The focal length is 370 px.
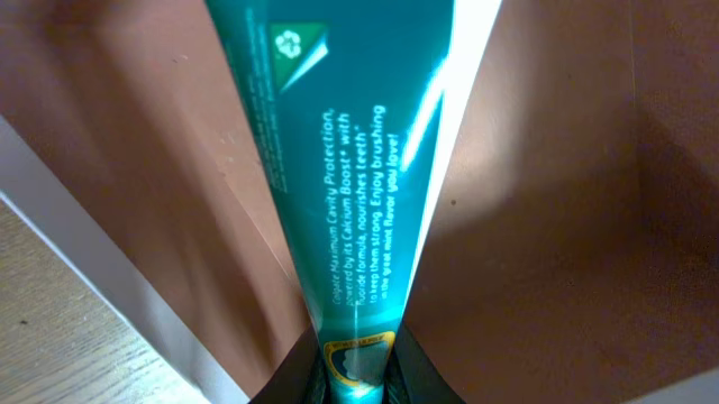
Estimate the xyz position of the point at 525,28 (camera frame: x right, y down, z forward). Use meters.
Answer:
(0.069, -0.073, 0.152)

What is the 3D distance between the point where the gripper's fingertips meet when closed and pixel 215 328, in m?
0.044

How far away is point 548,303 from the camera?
185 mm

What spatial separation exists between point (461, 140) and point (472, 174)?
0.73 inches

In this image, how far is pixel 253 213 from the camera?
17.3cm

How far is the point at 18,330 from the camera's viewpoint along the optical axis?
184mm

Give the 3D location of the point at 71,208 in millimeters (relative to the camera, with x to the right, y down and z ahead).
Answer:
(-61, 1, 77)

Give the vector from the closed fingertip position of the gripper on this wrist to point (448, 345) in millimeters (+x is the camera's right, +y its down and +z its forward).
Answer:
(47, 40, 93)

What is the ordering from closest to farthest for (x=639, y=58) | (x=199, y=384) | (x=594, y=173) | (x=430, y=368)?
(x=430, y=368) → (x=199, y=384) → (x=639, y=58) → (x=594, y=173)

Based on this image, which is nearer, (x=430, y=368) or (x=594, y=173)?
(x=430, y=368)

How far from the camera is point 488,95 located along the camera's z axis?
162 mm

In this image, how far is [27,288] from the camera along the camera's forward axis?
0.574 ft

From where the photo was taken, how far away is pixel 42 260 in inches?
6.69

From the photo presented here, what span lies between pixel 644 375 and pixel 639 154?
0.105 meters

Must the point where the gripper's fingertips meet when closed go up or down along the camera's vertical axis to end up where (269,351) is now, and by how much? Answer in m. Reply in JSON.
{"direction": "down", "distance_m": 0.021}

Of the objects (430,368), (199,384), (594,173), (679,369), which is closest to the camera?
(430,368)

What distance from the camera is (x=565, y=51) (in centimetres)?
15.7

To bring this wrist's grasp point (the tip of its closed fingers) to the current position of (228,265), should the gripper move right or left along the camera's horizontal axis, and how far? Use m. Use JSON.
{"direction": "left", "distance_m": 0.048}

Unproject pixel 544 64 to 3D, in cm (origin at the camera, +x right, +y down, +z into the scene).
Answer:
(8.1, -6.1, 15.9)

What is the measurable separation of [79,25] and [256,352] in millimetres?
132

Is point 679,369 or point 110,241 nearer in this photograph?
point 110,241

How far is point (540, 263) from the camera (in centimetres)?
20.4

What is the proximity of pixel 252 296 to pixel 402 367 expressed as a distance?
90mm

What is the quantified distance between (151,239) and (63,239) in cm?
2.3

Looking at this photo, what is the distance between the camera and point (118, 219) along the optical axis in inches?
3.45

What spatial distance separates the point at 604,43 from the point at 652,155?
6.0cm

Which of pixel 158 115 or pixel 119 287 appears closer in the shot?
pixel 119 287
